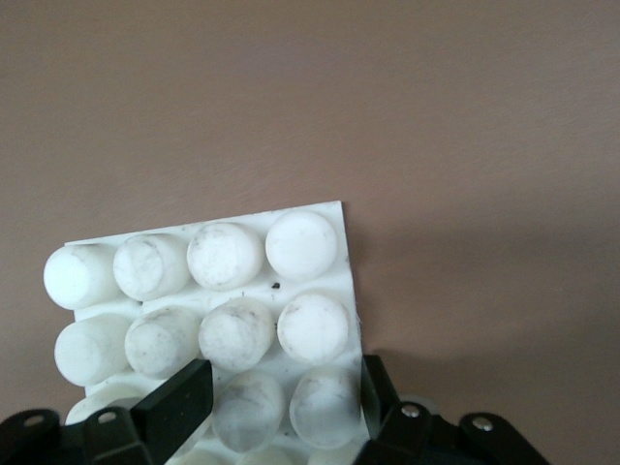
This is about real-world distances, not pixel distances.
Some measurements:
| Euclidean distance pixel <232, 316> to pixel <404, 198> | 8.3 centimetres |
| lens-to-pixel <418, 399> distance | 15.0 centimetres |
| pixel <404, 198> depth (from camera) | 15.5 centimetres |
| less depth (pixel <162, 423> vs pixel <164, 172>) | pixel <162, 423> |
